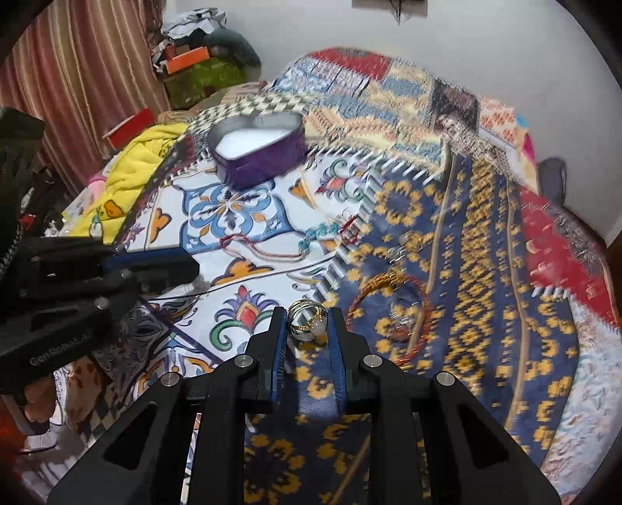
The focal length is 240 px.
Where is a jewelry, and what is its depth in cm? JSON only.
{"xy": [316, 326], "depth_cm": 13.1}
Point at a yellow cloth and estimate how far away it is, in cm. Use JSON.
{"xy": [141, 156], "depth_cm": 40.9}
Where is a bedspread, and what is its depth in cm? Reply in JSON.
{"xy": [407, 149], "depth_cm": 19.9}
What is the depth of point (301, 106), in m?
0.265
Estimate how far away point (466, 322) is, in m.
0.116
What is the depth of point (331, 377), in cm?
12.1
